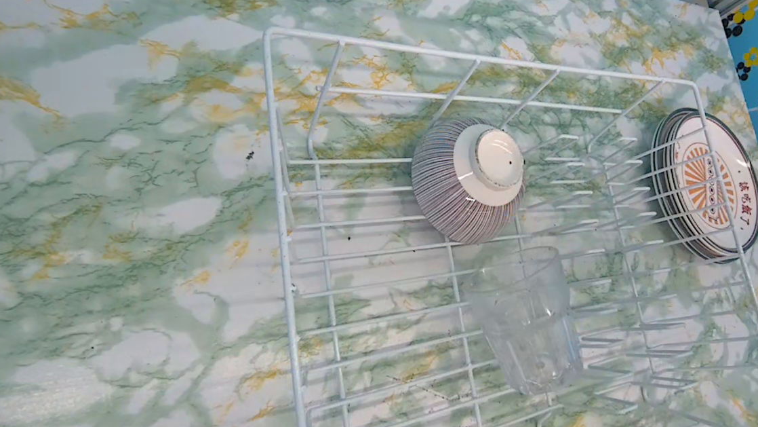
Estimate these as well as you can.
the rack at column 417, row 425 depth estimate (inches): 15
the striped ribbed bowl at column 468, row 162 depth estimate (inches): 15
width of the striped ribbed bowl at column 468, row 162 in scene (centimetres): 9
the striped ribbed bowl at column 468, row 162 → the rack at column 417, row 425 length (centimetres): 21
